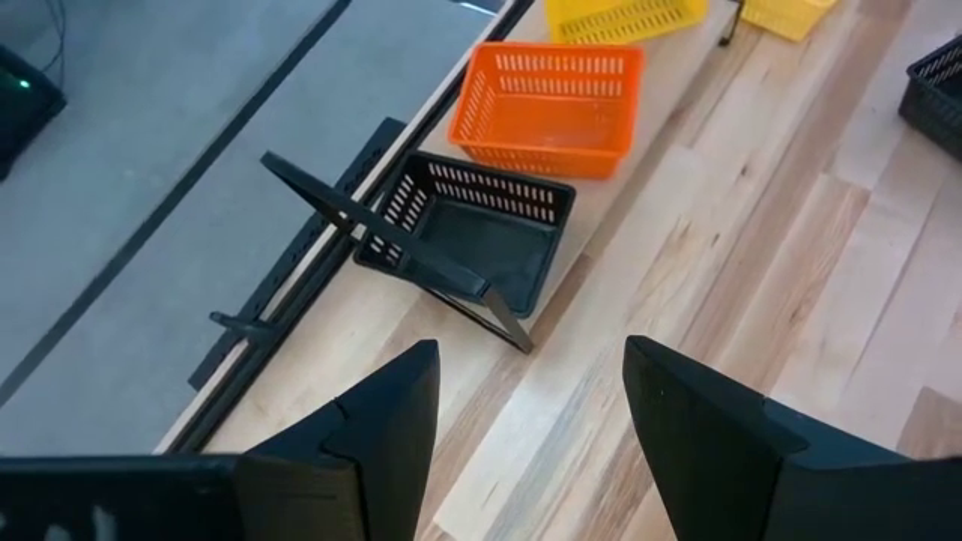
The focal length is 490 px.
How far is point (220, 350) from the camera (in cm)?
83.0
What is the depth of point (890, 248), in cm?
40.8
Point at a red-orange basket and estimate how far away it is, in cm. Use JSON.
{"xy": [546, 113], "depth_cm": 47.3}
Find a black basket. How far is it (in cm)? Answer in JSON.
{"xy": [929, 110], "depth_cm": 41.6}
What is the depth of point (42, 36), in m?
2.269
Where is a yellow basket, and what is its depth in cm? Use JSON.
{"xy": [586, 21], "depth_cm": 51.0}
